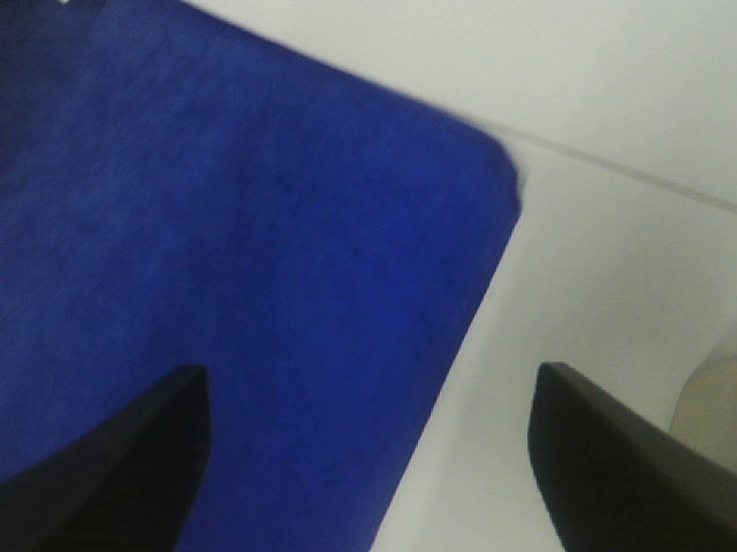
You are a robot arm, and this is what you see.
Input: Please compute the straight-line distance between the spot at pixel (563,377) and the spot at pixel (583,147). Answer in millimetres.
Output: 209 mm
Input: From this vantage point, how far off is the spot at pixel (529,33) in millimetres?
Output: 300 mm
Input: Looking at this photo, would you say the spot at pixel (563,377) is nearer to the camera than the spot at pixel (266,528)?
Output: yes
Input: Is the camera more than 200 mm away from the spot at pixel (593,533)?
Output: no
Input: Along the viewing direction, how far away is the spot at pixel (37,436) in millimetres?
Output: 283 mm
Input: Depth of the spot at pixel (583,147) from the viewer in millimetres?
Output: 289 mm
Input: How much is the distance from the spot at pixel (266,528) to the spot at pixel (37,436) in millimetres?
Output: 121 mm
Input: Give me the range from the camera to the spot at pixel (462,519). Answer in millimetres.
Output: 267 mm
